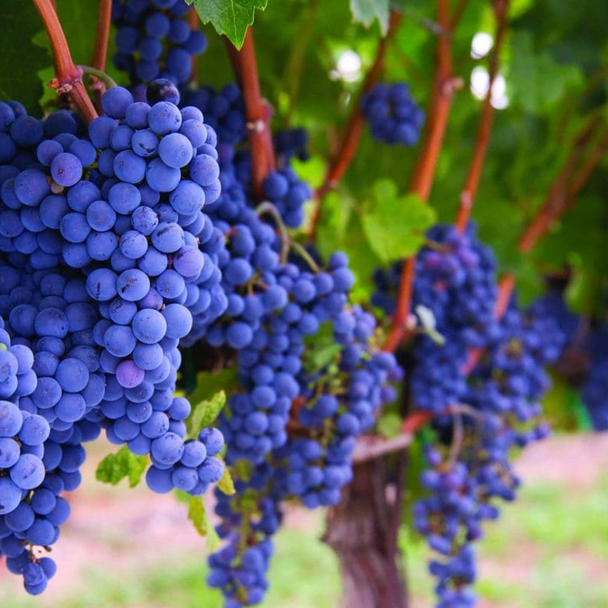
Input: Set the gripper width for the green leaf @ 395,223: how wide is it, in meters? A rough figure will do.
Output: About 0.05 m.
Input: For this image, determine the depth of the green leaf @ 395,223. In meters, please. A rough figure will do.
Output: About 0.73 m.
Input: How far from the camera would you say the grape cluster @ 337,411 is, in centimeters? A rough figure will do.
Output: About 66 cm.
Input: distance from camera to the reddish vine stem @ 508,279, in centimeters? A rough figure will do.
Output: About 91 cm.
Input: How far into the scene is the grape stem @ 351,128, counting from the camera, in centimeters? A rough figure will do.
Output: About 79 cm.
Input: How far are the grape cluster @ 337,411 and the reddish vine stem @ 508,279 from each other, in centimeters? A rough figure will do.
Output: About 30 cm.
